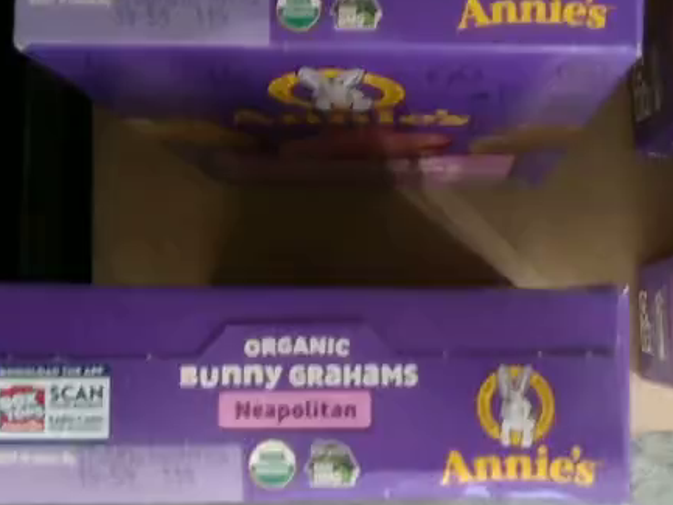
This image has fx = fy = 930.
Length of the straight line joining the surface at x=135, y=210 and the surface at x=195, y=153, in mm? Roughly 99 mm.
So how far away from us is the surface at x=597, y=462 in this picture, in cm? About 18.8 cm.
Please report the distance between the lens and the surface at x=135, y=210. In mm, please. Its depth is about 410 mm.
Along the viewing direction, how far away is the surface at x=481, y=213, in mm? Roughly 395 mm from the viewpoint.
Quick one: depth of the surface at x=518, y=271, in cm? It's roughly 39.1 cm from the lens.
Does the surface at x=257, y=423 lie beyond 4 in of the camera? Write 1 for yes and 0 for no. 1
